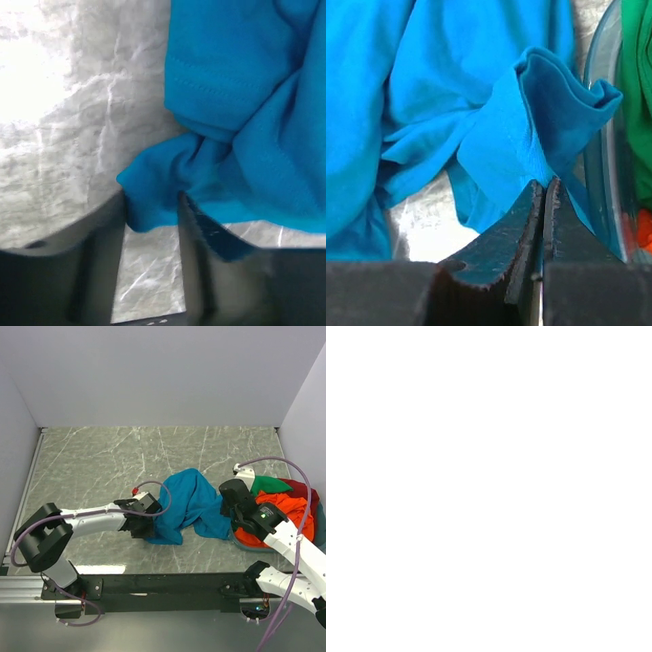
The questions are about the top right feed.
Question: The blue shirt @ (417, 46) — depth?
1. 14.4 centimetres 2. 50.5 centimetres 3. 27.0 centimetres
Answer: 3

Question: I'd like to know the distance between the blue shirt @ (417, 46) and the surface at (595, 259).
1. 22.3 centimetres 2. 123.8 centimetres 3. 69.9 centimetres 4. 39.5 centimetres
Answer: 1

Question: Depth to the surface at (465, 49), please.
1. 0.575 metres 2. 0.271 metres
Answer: 2

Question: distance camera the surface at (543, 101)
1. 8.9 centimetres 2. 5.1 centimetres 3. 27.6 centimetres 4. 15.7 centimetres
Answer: 4

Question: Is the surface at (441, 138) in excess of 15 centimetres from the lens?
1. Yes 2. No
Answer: 1

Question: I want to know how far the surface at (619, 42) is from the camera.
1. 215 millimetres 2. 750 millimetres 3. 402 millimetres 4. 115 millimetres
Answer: 1

